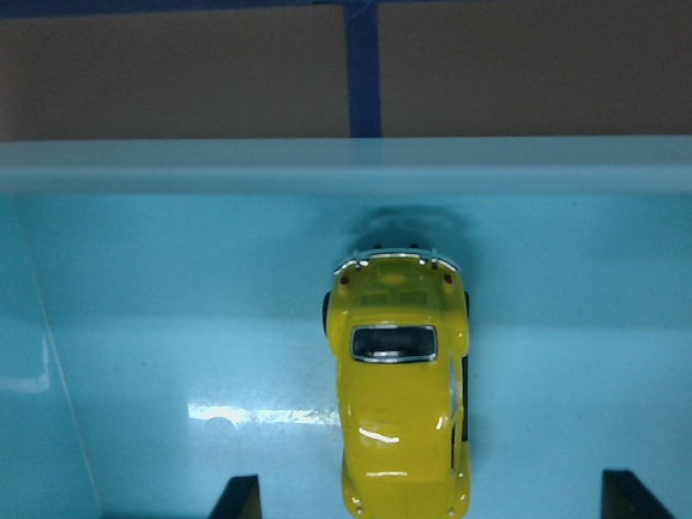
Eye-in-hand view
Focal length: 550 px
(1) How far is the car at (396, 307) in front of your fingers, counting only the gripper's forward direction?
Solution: 1.0 centimeters ahead.
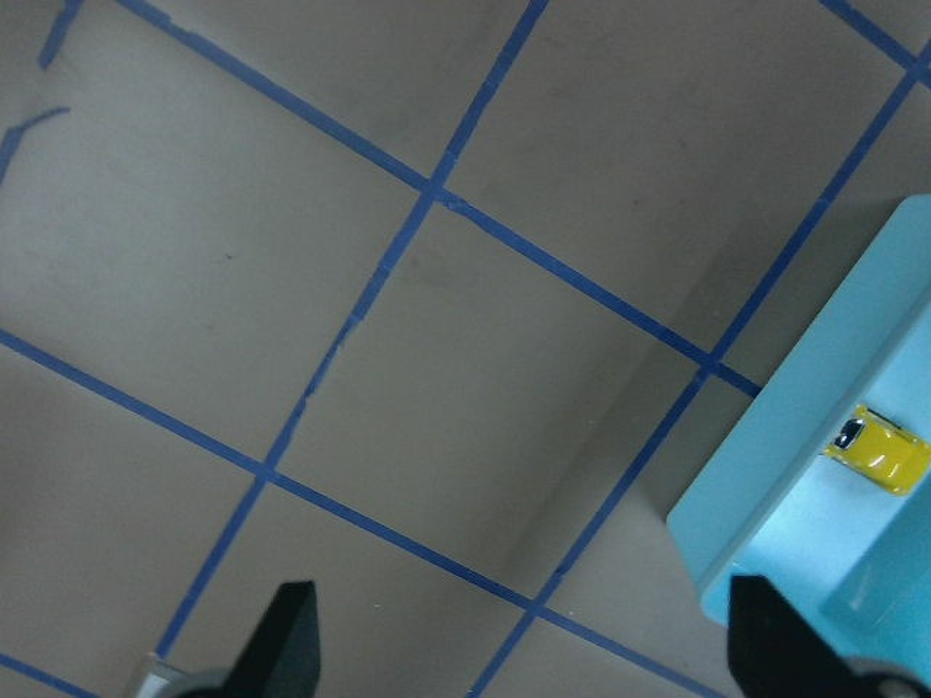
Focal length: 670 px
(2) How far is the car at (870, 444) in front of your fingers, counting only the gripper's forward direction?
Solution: 32.0 centimeters ahead.
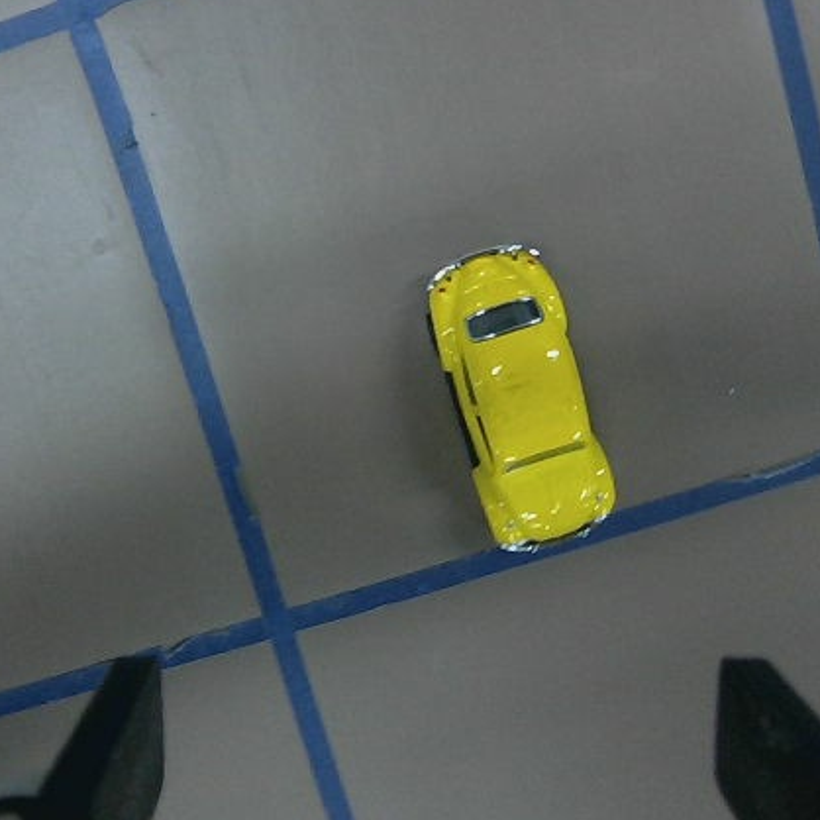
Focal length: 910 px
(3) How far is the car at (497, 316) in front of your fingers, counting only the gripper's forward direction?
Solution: 16.0 centimeters ahead.
